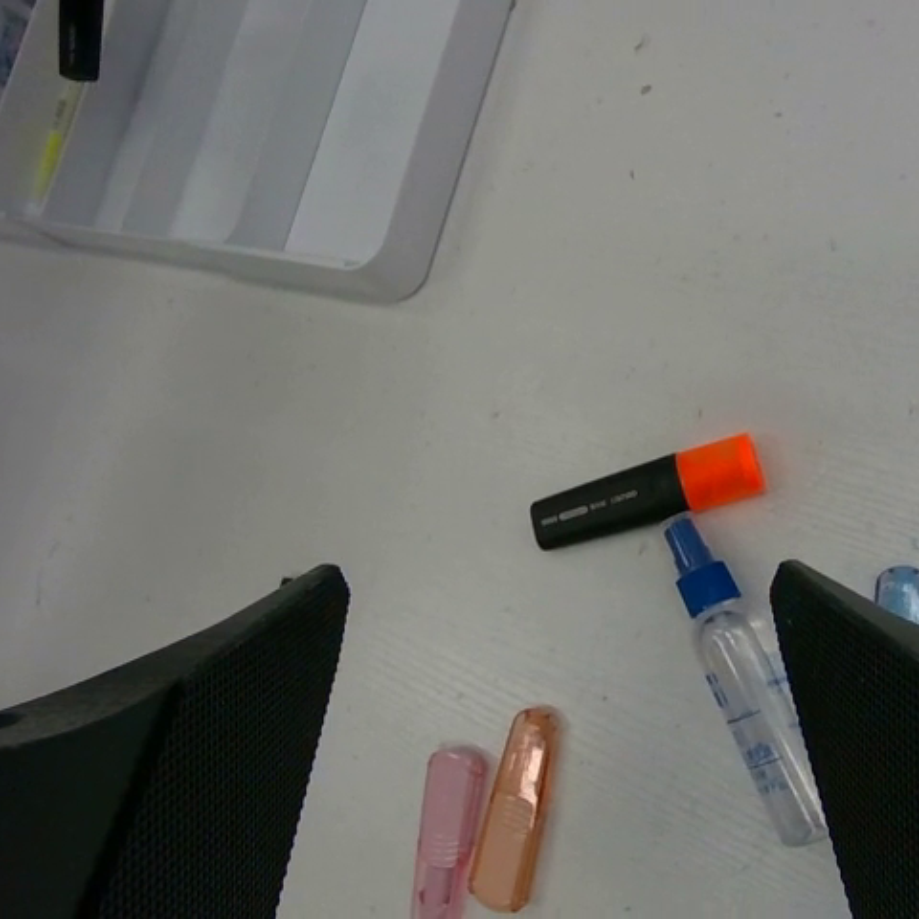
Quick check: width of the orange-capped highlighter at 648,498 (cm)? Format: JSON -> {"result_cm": 2.7}
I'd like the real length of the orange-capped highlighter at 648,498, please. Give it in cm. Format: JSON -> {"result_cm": 10.5}
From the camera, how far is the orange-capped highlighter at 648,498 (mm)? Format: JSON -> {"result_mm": 325}
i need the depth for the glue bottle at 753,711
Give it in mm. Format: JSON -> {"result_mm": 285}
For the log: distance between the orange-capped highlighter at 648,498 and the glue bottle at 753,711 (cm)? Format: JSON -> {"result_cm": 9.6}
